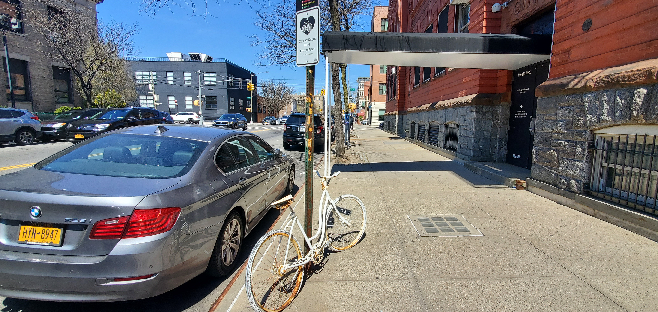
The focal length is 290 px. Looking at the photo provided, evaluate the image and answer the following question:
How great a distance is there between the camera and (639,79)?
11.6 ft

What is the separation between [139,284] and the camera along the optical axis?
7.15 feet

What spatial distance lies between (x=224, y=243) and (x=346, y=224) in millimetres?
1459

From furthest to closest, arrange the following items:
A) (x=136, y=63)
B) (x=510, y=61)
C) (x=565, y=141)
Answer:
1. (x=136, y=63)
2. (x=510, y=61)
3. (x=565, y=141)

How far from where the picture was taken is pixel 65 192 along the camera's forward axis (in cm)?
223

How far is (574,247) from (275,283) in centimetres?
340

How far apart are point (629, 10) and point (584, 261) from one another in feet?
11.7

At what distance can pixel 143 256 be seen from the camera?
2.15 m

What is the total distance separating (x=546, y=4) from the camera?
629 cm

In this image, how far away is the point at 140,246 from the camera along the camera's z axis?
2.15m

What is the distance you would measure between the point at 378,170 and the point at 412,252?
203 inches

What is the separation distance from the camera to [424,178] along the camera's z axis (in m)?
7.18

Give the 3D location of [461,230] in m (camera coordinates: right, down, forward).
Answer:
(1.81, 1.01, 3.96)

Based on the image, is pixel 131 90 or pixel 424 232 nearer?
pixel 424 232

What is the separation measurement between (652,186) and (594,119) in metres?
1.12

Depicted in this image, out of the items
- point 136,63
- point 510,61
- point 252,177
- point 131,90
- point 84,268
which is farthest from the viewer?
point 136,63

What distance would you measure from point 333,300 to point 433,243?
63.8 inches

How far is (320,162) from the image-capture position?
10540mm

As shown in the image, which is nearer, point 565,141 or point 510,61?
point 565,141

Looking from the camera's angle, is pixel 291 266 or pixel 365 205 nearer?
pixel 291 266

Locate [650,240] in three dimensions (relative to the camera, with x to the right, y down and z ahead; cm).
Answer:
(391, 103, 345)

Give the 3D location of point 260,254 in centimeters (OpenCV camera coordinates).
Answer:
(-55, 79, 243)

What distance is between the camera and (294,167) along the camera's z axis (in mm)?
6483
